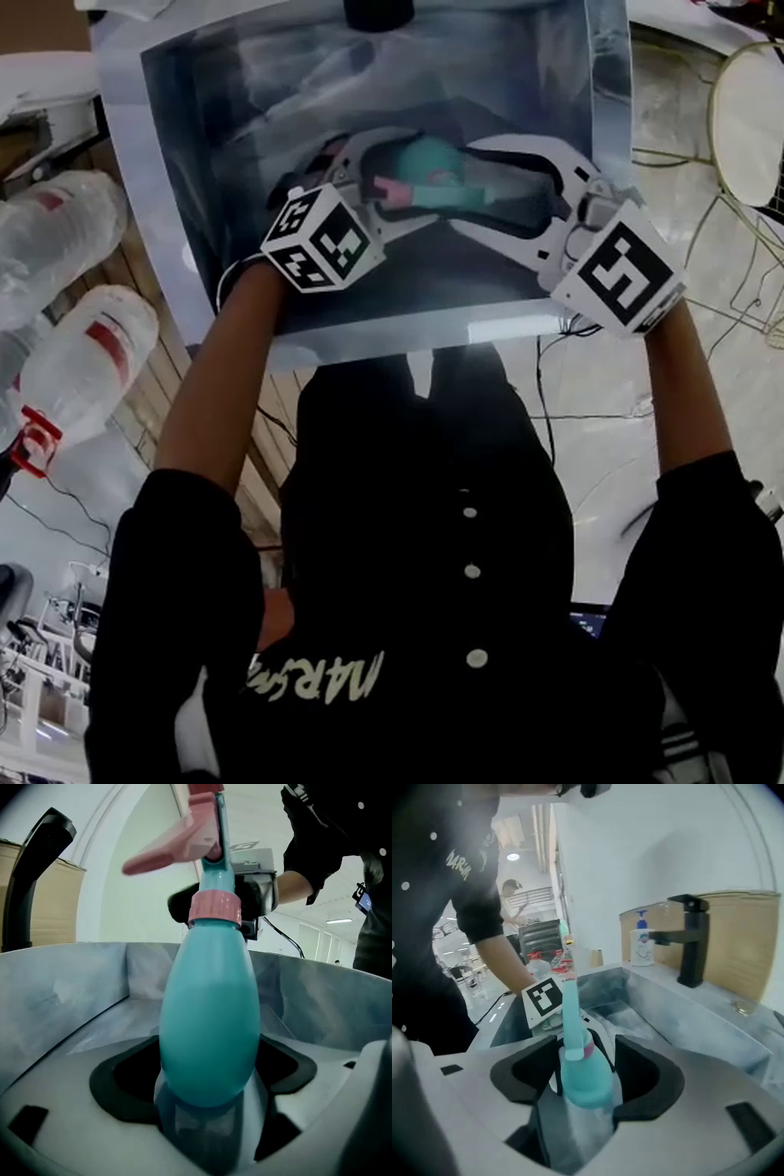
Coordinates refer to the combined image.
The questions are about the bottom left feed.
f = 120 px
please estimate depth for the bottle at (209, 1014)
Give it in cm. 6.3 cm
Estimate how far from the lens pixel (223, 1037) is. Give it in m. 0.063 m
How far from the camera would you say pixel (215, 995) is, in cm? 6.4 cm
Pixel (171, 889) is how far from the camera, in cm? 116.8 cm
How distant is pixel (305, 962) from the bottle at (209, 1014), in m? 0.181 m
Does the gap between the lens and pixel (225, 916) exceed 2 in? yes
